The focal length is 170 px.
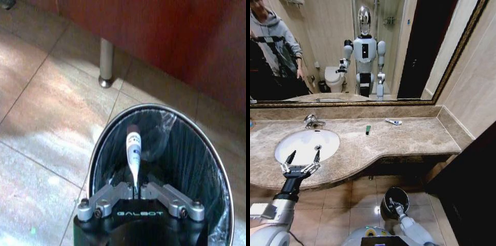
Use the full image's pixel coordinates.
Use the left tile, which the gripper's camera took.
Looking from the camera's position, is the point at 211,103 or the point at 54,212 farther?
the point at 211,103

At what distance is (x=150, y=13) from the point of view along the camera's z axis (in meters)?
0.363

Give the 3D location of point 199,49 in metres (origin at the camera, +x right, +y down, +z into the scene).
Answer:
(0.171, -0.124, 0.373)

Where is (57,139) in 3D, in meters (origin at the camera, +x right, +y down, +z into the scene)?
(-0.209, 0.039, 0.538)

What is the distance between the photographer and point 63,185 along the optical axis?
488 millimetres

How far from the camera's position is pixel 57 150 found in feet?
1.718

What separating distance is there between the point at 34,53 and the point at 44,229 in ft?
1.588

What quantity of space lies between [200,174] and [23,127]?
516 mm

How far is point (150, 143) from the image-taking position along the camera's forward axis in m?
0.363

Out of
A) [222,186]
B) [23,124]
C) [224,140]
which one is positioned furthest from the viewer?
[224,140]

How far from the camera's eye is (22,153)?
50.4 cm

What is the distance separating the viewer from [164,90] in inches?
26.61

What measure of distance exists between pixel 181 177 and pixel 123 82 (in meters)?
0.392

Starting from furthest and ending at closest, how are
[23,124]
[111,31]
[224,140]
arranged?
[224,140] > [23,124] > [111,31]

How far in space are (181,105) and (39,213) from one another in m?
0.559

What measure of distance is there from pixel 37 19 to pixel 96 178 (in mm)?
681

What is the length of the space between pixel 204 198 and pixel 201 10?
0.268 meters

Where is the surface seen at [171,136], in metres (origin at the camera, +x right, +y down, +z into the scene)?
(0.097, 0.020, 0.338)

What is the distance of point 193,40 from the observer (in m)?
0.364

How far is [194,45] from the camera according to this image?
0.371 m

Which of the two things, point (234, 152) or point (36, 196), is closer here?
point (36, 196)

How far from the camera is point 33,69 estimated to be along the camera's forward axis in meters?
0.623

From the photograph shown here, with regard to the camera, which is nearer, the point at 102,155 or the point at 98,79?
the point at 102,155
